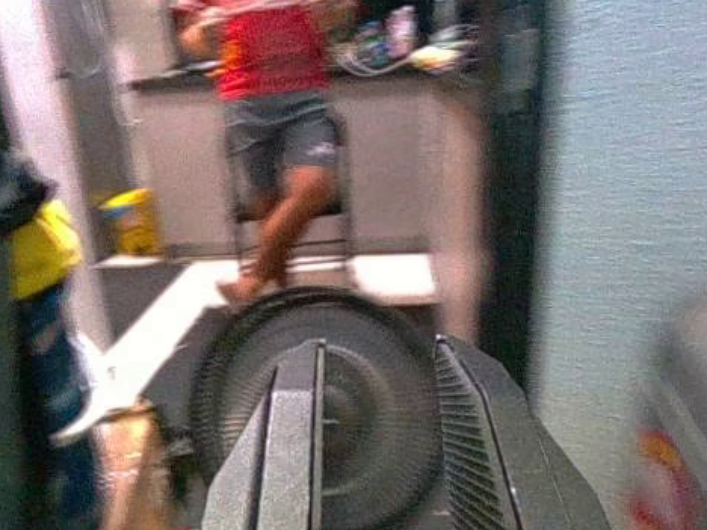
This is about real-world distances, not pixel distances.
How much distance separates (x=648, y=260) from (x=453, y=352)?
306mm

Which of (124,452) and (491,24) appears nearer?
(491,24)

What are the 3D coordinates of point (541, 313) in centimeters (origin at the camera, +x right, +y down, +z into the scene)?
(11.8, 3.1, 39.4)

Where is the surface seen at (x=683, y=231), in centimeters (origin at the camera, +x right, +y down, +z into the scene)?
(18.6, -1.9, 35.7)

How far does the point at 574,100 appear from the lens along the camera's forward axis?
1.154 feet

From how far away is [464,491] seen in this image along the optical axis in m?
0.083

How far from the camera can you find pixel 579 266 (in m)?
0.376

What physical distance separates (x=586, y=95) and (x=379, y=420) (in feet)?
1.299

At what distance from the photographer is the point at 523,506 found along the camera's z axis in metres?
0.070

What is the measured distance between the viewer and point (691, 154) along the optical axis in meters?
0.344

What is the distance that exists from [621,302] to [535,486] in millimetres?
329

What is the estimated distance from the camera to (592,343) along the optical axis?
0.384m

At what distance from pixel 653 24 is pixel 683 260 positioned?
0.131 m

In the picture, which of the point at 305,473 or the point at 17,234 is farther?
the point at 17,234

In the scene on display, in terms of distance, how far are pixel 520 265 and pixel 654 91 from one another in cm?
12.5

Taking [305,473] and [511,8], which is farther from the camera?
[511,8]

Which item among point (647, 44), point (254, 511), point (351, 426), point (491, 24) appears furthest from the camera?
point (351, 426)

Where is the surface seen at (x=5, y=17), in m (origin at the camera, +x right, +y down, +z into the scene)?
(-0.709, -0.504, 1.225)

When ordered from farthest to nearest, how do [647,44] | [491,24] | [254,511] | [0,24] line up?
[0,24] → [491,24] → [647,44] → [254,511]

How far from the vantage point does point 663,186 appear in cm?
35.0

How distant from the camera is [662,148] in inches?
13.56

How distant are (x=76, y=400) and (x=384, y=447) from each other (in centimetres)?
30.2

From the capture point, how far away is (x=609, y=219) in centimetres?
36.3
